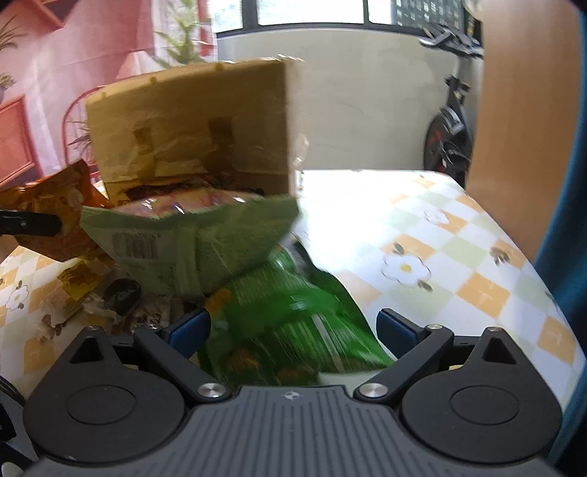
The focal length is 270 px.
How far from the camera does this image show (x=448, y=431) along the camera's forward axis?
38mm

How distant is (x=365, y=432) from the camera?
4.2 centimetres

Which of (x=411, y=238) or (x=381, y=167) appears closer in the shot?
(x=411, y=238)

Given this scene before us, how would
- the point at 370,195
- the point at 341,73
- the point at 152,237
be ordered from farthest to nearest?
the point at 341,73 > the point at 370,195 > the point at 152,237

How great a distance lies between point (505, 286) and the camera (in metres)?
0.26

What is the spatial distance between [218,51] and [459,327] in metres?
1.82

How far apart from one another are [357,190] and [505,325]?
324 mm

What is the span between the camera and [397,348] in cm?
10.8

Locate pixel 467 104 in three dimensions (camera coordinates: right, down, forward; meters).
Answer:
(0.908, -0.704, 1.109)

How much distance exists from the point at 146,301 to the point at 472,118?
1538mm

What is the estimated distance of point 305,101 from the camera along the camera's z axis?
4.979 ft

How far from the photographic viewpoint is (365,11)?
1237mm

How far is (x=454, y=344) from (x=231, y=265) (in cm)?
13.2

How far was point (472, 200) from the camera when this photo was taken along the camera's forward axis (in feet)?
1.50

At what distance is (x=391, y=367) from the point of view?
6.5cm

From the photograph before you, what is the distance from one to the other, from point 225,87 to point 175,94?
0.06 metres

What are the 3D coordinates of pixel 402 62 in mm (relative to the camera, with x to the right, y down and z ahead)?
(639, -1032, 1288)

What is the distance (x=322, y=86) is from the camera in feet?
4.77

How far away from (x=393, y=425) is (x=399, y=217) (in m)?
0.38

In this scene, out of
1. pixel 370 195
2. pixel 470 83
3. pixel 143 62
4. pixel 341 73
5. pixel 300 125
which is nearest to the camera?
pixel 300 125

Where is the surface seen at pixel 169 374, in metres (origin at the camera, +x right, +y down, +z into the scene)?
(-0.032, 0.036, 0.061)
